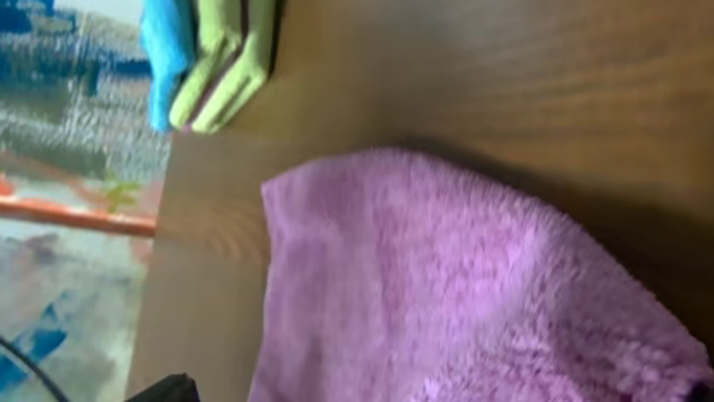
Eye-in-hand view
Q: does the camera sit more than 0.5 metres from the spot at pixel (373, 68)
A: no
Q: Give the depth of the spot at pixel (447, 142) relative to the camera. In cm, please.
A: approximately 21.6 centimetres
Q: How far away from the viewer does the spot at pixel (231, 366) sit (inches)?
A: approximately 16.3 inches
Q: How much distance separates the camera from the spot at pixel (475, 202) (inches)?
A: approximately 6.9 inches
